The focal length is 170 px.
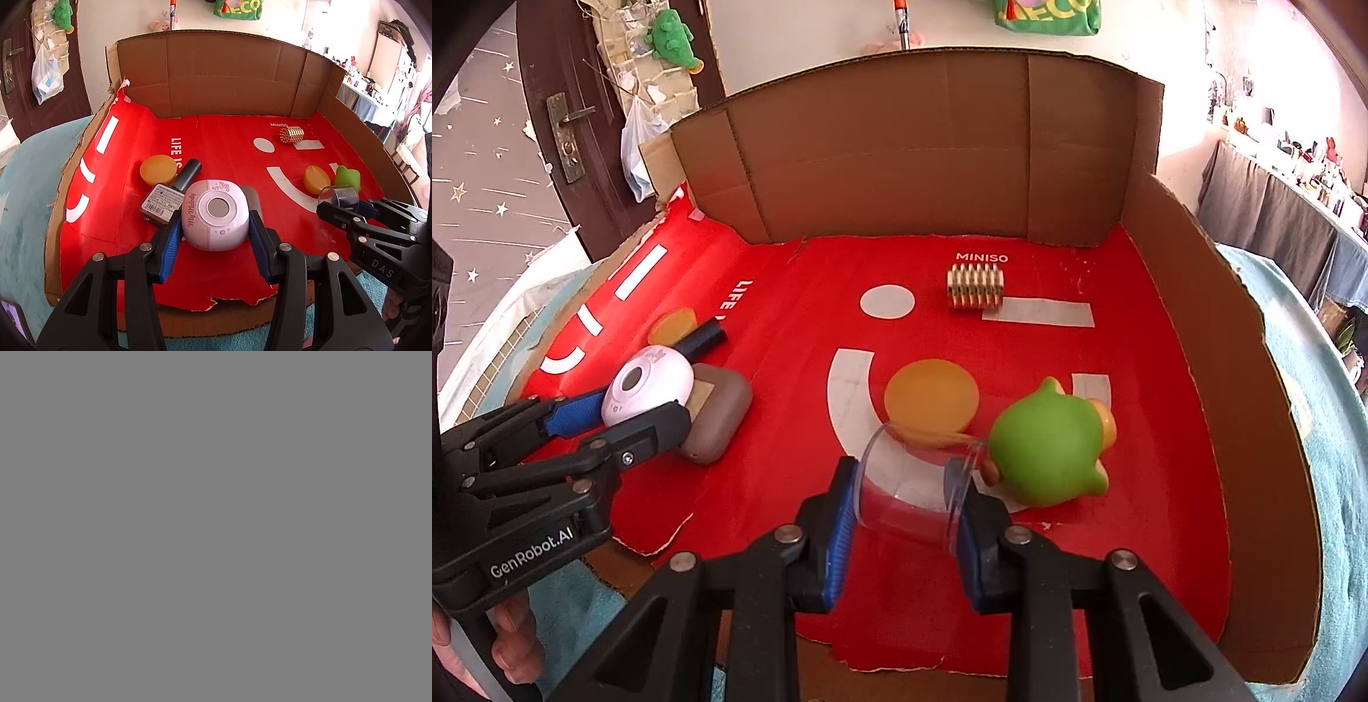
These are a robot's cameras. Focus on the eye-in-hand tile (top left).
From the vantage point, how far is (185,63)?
189 millimetres

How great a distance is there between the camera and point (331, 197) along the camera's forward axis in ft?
0.446

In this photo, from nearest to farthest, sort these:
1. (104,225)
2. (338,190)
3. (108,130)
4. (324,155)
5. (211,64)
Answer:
(104,225) → (338,190) → (108,130) → (211,64) → (324,155)

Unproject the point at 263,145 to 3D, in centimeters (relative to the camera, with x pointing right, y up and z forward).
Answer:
(6.7, 3.8, 22.2)

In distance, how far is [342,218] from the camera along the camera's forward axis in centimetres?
11.1

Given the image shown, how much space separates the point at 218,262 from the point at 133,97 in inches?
9.37

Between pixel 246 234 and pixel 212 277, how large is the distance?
0.154 feet

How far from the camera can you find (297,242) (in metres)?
0.134

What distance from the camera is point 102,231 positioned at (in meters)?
0.105

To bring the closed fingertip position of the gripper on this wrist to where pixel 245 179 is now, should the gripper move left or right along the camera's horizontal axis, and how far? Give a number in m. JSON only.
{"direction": "right", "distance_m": 0.033}

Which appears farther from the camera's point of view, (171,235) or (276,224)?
(276,224)

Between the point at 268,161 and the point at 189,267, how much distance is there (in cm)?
15.3

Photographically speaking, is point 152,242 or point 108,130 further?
point 108,130

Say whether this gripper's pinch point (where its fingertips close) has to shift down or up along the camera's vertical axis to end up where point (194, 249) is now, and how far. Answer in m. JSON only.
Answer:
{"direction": "down", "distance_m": 0.029}

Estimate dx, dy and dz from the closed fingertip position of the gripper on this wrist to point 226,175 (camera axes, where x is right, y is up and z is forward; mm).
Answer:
(13, 31, 48)

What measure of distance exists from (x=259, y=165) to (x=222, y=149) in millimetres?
51

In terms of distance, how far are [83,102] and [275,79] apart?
1.365 meters

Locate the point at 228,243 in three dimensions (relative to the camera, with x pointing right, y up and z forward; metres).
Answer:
(0.009, -0.044, 0.096)

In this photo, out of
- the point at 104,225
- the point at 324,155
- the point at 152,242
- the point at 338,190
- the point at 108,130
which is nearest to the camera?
the point at 152,242

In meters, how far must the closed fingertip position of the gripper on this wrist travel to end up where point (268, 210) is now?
0.059

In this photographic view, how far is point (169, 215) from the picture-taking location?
123 millimetres

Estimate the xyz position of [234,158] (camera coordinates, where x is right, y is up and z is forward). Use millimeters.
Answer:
(23, 17, 198)

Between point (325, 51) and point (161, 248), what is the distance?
188.1 cm

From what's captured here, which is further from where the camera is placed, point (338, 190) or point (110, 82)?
point (110, 82)

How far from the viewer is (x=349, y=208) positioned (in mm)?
124

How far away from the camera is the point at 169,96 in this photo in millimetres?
224

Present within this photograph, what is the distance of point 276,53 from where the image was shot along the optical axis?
0.620 feet
